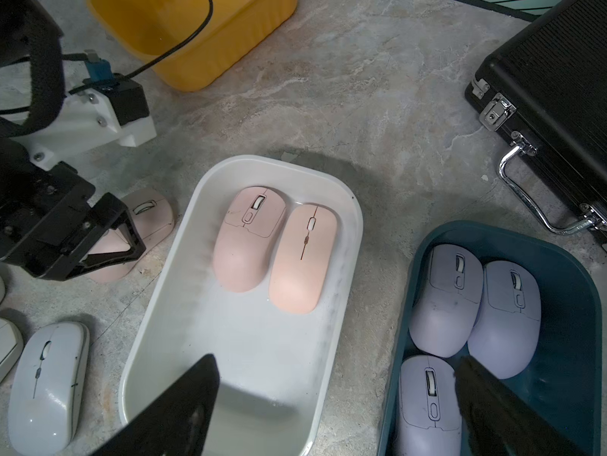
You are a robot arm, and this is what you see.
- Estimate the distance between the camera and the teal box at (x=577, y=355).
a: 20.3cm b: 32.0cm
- a
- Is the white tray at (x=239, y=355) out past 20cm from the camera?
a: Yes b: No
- a
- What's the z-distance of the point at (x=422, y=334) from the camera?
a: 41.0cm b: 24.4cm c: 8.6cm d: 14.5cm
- b
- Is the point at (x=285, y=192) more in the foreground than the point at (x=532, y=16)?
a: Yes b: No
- a
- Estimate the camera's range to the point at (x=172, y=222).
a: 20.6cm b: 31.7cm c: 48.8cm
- b
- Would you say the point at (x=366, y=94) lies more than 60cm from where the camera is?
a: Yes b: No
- b
